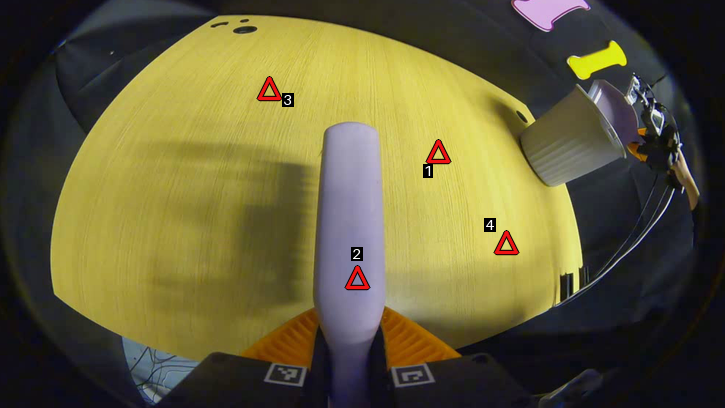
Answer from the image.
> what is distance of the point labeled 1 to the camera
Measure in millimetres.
326 millimeters.
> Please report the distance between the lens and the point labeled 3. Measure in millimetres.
265 millimeters.
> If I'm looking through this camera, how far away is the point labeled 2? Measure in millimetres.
103 millimeters.
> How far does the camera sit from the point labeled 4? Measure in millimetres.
318 millimeters.
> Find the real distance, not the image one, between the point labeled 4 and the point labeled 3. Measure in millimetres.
435 millimeters.
